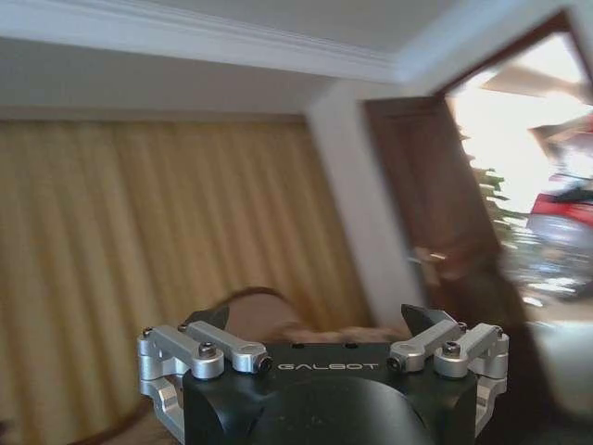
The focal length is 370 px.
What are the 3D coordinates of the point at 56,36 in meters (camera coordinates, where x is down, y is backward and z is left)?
(-0.775, -1.470, 0.983)

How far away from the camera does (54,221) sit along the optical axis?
198.5 cm

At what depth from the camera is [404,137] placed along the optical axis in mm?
2435

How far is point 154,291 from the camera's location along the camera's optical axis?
217.2cm

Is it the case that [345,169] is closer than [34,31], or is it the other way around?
[34,31]

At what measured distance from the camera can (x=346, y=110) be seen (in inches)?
99.03

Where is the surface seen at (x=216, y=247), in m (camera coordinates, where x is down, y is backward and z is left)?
(0.136, -2.521, 0.564)

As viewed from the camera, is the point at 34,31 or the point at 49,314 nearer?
the point at 34,31

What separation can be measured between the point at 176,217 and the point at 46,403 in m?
1.211

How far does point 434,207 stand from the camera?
2391mm

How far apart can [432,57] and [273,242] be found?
1827mm

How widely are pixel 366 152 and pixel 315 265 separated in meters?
1.029

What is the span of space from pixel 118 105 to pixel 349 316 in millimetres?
2256

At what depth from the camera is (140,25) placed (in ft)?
5.554

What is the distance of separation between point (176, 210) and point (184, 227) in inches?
4.91

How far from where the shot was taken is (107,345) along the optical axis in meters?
1.965

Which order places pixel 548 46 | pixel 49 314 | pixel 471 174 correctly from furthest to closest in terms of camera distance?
pixel 471 174 > pixel 548 46 > pixel 49 314

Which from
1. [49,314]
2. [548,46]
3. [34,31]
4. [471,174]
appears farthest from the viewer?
[471,174]

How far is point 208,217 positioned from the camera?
255.2 centimetres

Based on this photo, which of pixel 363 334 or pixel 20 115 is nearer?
pixel 363 334

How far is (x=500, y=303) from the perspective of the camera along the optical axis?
2.446 meters

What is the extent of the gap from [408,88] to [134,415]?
9.268ft

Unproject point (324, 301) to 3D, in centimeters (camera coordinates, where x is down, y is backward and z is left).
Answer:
(60.0, -294.5, -21.6)
